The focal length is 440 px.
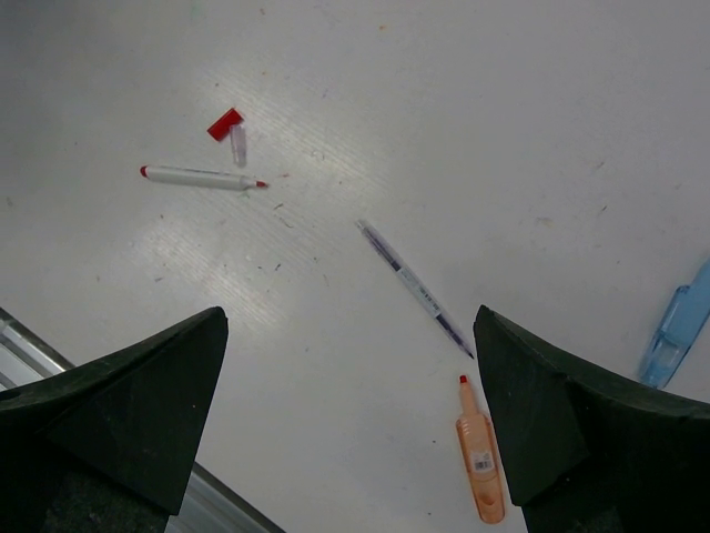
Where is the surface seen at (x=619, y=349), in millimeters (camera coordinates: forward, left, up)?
(345, -204, -68)

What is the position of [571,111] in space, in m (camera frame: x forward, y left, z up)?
(0.355, -0.171, 0.125)

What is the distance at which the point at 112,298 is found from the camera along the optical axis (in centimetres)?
38.9

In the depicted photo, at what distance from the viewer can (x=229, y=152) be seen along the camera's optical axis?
382 mm

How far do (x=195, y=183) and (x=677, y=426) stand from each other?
389 mm

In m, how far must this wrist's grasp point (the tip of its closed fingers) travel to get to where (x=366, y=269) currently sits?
0.219

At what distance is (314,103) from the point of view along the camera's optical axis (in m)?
0.376

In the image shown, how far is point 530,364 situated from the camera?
0.099 meters

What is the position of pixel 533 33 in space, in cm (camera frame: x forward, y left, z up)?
(36.0, -14.1, 19.2)

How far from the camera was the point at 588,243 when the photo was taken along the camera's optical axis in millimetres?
350

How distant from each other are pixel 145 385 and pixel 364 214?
285 mm

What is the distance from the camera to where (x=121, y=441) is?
0.087 m

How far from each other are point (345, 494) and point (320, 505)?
0.024 metres

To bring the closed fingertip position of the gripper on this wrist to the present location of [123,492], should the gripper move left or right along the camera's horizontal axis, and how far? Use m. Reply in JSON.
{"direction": "left", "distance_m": 0.043}

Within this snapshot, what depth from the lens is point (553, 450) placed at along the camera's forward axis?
88mm

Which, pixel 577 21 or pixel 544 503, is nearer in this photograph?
pixel 544 503

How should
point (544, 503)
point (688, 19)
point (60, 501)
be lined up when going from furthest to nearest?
point (688, 19)
point (544, 503)
point (60, 501)

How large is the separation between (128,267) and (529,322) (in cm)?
35.0

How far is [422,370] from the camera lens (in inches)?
14.18

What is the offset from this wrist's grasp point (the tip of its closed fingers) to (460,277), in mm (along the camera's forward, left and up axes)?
(210, -85, 8)

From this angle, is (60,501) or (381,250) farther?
(381,250)

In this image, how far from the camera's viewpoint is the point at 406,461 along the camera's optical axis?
35.9cm

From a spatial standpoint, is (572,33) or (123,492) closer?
(123,492)

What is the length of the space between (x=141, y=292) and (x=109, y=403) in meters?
0.339

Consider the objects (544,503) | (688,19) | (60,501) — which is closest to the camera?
(60,501)

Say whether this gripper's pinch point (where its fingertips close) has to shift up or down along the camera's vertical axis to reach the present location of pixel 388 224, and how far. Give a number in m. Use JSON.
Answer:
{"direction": "up", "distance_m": 0.051}

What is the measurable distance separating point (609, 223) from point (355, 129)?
22.2 cm
